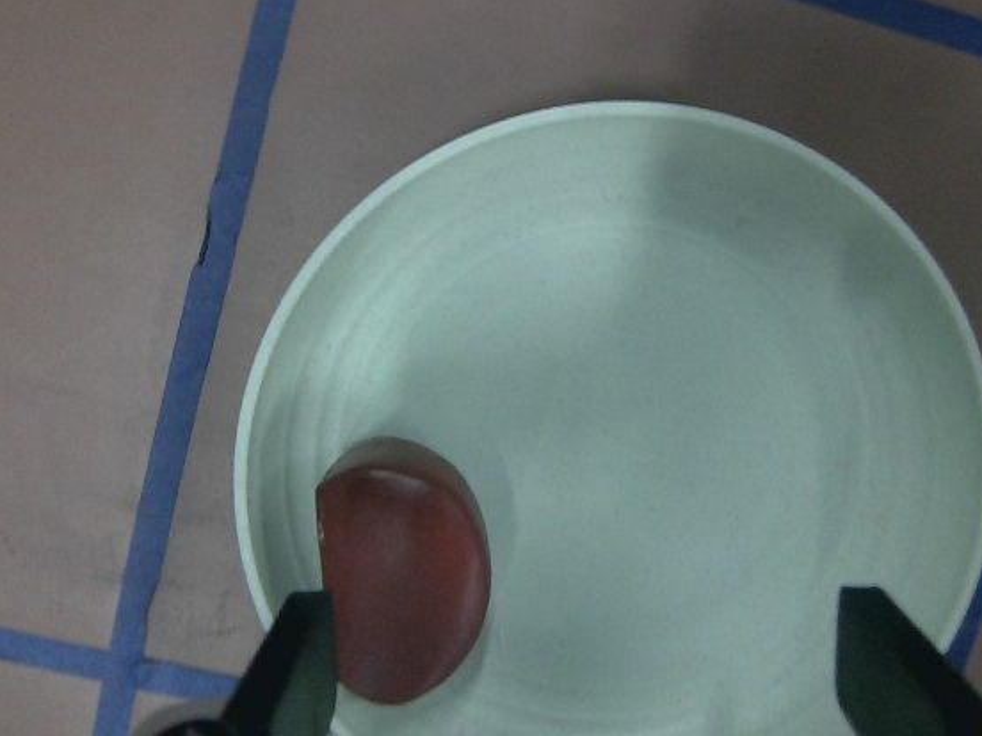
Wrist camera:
[INFO] the pale green plate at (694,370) sideways correction: right: 0.039 m
[INFO] fingertip advance needed to reach the pale green plate: 0.078 m
